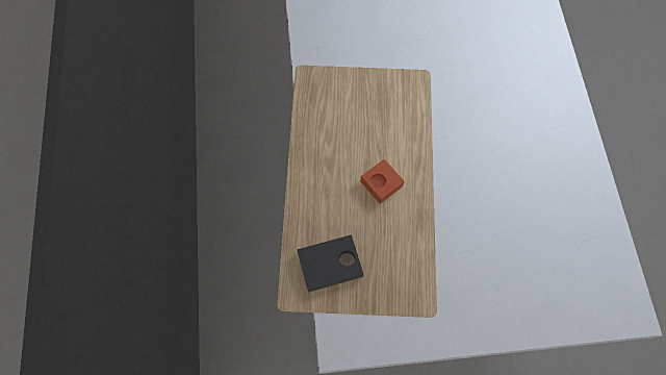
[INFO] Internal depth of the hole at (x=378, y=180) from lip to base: 0.009 m
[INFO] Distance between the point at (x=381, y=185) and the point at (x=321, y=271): 0.211 m
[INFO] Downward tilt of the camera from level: 68°
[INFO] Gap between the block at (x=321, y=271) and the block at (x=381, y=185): 0.092 m
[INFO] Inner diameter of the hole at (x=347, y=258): 0.031 m
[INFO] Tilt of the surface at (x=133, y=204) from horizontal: 90°
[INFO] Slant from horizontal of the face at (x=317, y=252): 0°
